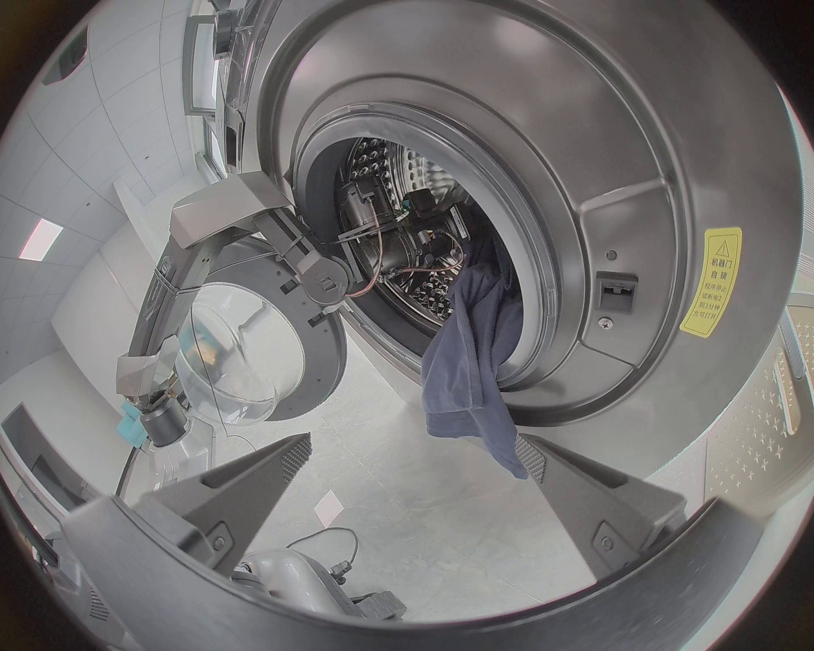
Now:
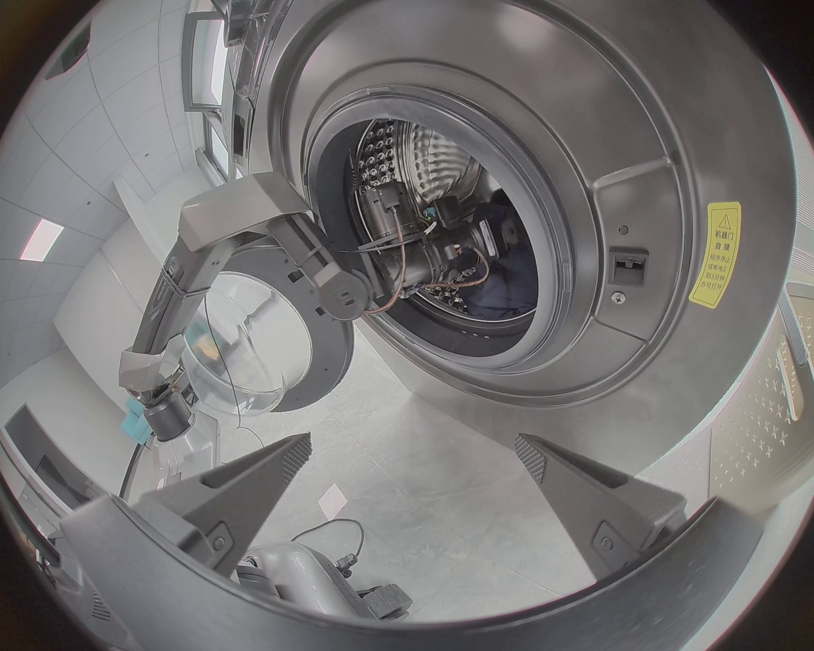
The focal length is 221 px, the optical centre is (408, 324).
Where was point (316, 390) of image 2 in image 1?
[309, 400]
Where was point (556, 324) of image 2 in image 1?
[542, 346]
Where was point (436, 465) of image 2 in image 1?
[429, 475]
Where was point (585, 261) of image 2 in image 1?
[571, 285]
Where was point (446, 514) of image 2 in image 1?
[439, 524]
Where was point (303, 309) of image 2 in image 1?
[295, 320]
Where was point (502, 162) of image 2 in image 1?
[483, 184]
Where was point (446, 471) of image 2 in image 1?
[439, 481]
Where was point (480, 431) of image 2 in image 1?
[474, 441]
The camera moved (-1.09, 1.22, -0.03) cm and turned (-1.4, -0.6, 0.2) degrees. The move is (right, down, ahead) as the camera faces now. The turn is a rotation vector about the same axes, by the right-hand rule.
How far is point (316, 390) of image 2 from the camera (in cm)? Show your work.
Same point in image 1: (309, 400)
Lens distortion: small
Corrected for the turn = (309, 400) rotated by (1.4, 0.6, -0.2) degrees = (313, 394)
Disparity in y = 394 - 390 = 4 px, too small to triangulate
Depth by eye ≈ 48.3 cm
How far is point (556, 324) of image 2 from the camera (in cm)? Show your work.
Same point in image 1: (542, 346)
Lens distortion: too large to triangulate
Depth by eye ≈ 14.7 cm
